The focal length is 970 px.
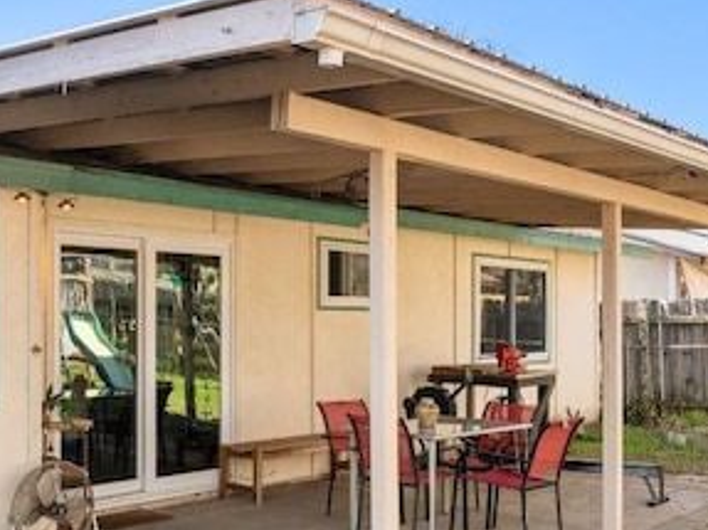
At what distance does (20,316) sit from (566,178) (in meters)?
3.33

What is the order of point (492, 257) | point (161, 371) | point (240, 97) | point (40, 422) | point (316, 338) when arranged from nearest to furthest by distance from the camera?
point (240, 97)
point (40, 422)
point (161, 371)
point (316, 338)
point (492, 257)

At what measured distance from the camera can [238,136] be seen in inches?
192

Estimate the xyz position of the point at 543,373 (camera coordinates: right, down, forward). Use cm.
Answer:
(219, 128, 1146)

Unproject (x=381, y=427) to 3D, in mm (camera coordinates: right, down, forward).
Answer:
(117, 719, 4248)

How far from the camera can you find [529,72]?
13.5ft

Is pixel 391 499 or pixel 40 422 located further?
pixel 40 422

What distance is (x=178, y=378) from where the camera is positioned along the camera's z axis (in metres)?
7.31

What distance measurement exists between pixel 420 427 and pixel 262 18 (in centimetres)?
393

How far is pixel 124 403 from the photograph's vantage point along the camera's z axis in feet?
22.5

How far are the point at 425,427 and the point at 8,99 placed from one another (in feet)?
11.5

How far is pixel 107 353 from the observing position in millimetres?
6759

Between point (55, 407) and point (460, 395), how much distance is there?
212 inches

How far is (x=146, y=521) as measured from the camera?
6.64m

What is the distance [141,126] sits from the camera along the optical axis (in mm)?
4653

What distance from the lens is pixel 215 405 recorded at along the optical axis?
762 centimetres

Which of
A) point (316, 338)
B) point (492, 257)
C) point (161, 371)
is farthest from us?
point (492, 257)

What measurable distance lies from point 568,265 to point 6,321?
28.0 feet

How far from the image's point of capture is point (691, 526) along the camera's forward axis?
7.11 m

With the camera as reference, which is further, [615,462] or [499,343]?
[499,343]

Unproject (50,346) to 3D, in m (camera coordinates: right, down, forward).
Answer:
(-2.03, 0.54, 6.26)

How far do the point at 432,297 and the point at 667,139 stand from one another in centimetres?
504

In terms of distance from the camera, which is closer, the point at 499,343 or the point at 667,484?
the point at 667,484
